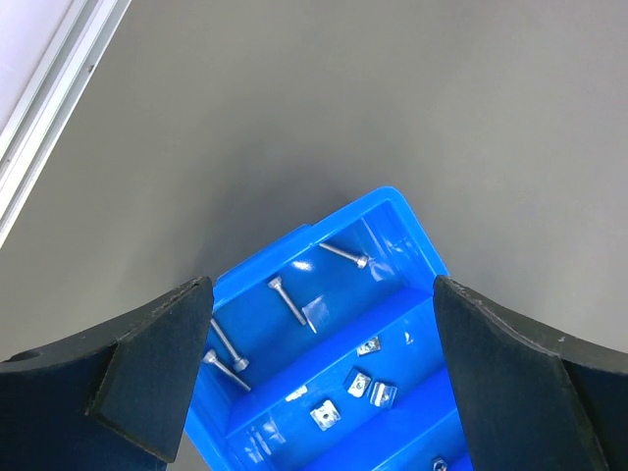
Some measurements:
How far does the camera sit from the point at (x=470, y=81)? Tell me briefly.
It's roughly 0.359 meters from the lens.
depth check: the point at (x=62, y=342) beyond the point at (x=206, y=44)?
nope
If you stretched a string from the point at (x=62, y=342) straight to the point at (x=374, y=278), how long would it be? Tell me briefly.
About 0.273 meters apart.
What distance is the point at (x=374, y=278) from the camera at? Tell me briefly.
0.336 meters from the camera.
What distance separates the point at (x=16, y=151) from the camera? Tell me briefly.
I'd estimate 0.322 meters.
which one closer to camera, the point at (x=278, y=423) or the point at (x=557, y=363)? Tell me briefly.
The nearer one is the point at (x=557, y=363).
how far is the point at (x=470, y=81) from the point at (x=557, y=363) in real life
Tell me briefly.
Roughly 0.349 meters in a straight line.
